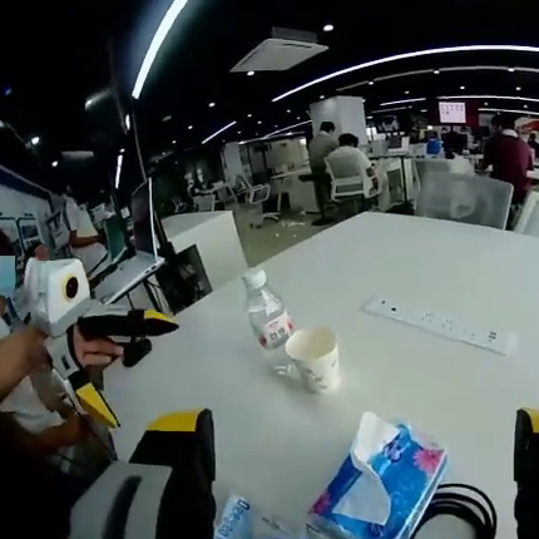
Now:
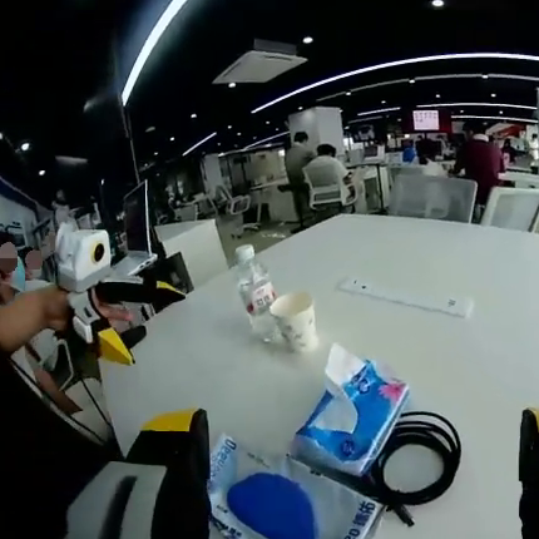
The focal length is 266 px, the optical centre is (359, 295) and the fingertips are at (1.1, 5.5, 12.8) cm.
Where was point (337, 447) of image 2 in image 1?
[364, 528]
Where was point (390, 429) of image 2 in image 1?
[424, 507]
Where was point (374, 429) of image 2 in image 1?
[406, 507]
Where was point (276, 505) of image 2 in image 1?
out of view
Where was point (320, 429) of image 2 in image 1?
[346, 516]
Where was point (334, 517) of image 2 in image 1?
out of view
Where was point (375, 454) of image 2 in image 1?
[406, 536]
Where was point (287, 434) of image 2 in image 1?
[307, 499]
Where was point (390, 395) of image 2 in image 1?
[426, 466]
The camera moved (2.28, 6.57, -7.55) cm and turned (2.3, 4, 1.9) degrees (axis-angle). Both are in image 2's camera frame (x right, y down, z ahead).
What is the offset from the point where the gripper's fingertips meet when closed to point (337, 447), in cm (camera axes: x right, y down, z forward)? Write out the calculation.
Match in image 1: (364, 528)
Lens distortion: too large to triangulate
Estimated depth: about 23.5 cm
Right of the camera: about -2.2 cm
Down from the camera: about 15.2 cm
Offset = (right, down, depth) - fingertips = (-2.2, 15.2, 23.5) - (1.1, 5.5, 12.8) = (-3.3, 9.7, 10.7) cm
Between the fingers? no
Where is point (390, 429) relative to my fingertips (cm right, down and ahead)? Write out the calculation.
Match in image 1: (424, 507)
Lens distortion: too large to triangulate
Estimated depth: about 25.9 cm
Right of the camera: about 3.3 cm
Down from the camera: about 14.4 cm
Offset = (right, down, depth) - fingertips = (3.3, 14.4, 25.9) - (1.1, 5.5, 12.8) = (2.2, 8.9, 13.1) cm
Between the fingers? no
